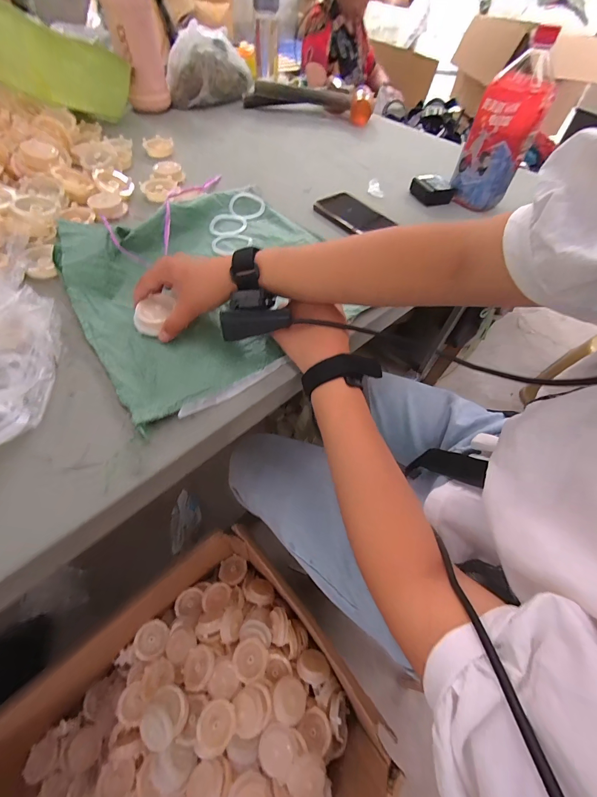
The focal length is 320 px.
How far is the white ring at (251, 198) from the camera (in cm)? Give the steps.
Endpoints: (228, 206), (265, 206)
Real span ≈ 6.2 cm
Span in pixels = 265 - 228 = 37 px
Distance from the camera = focal length × real span / span in pixels = 320 × 6.2 / 37 = 53.6 cm
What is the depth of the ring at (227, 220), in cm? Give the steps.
Endpoints: (209, 227), (247, 223)
Real span ≈ 6.1 cm
Span in pixels = √((247 - 209)² + (227 - 223)²) = 38 px
Distance from the camera = focal length × real span / span in pixels = 320 × 6.1 / 38 = 51.4 cm
